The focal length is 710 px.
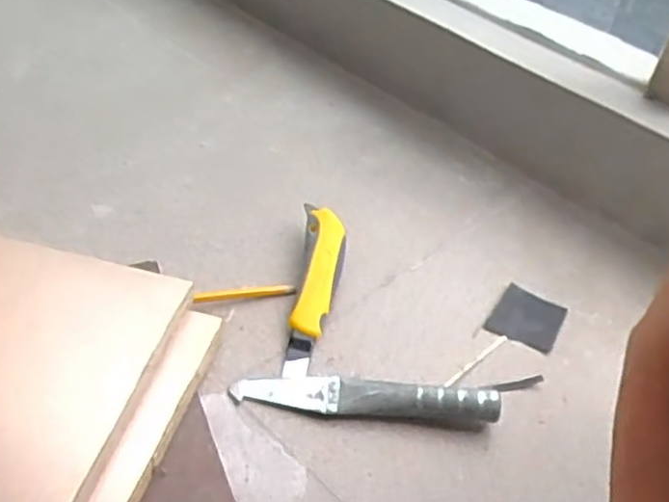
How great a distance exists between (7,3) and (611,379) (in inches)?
37.55

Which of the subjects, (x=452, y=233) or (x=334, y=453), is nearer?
(x=334, y=453)

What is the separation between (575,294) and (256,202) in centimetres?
32.7

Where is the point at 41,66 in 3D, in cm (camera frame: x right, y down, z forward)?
(-37.1, -23.4, 90.6)

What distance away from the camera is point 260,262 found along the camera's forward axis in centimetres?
67.4

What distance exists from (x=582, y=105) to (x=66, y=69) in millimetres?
627

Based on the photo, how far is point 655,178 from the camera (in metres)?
0.71

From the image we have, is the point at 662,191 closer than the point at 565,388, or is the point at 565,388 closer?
the point at 565,388

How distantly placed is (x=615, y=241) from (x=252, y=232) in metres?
0.38

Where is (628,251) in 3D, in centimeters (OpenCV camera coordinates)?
(30.5, 0.1, 73.7)

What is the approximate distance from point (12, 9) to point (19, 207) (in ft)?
1.53

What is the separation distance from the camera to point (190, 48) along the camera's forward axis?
954mm

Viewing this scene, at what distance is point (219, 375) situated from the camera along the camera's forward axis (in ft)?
1.86

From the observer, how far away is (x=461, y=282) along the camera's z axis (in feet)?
2.21

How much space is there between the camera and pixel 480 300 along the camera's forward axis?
65.6cm

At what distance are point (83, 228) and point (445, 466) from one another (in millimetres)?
404

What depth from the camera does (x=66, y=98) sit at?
0.86 m

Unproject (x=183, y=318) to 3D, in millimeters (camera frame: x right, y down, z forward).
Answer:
(-122, 55, 578)

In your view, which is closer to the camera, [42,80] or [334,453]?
[334,453]

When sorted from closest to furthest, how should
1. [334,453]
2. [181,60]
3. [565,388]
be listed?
1. [334,453]
2. [565,388]
3. [181,60]

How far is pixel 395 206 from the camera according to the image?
2.455 ft

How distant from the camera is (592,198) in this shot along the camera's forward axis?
0.76 metres

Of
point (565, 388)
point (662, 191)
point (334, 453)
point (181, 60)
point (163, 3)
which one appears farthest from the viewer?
point (163, 3)
